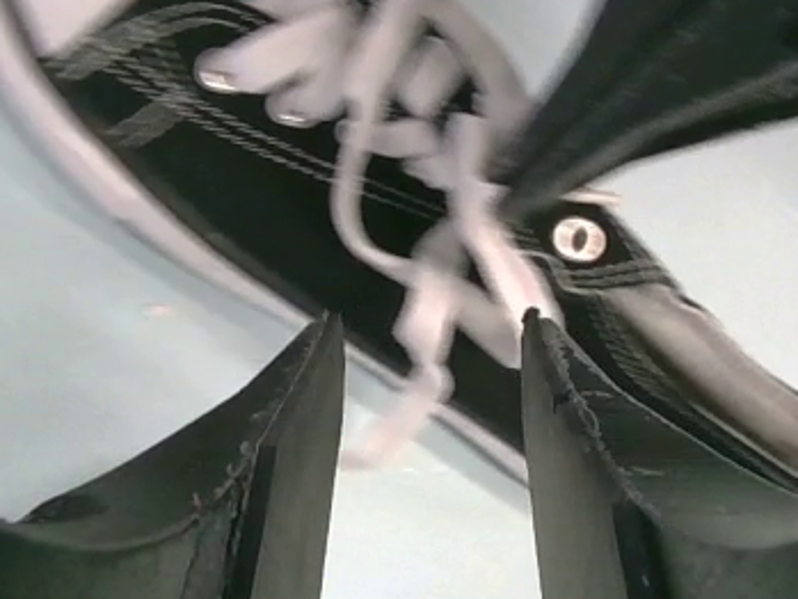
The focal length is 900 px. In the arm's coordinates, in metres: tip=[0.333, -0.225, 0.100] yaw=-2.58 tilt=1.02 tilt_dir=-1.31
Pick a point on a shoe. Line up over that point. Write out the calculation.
Shoe: at (190, 14)
Going straight down, the gripper lands at: (284, 330)
Offset right in the picture ≈ -0.032 m
Offset up in the picture ≈ 0.065 m
Picture right, in the arm's axes = (cos(yaw), sin(yaw)) = (cos(-2.58), sin(-2.58)) = (-0.846, -0.533)
Picture up, in the arm's axes = (-sin(yaw), cos(yaw)) = (0.533, -0.846)
Move = offset right × picture right + offset up × picture up = -0.032 × (-0.846, -0.533) + 0.065 × (0.533, -0.846) = (0.062, -0.038) m
Target = tip + move = (0.333, -0.225) + (0.062, -0.038) = (0.395, -0.263) m
Length of the move = √(0.062² + (-0.038)²) = 0.073 m
Lined up before the move (within 0.02 m)? 0.073 ≥ 0.02, so no
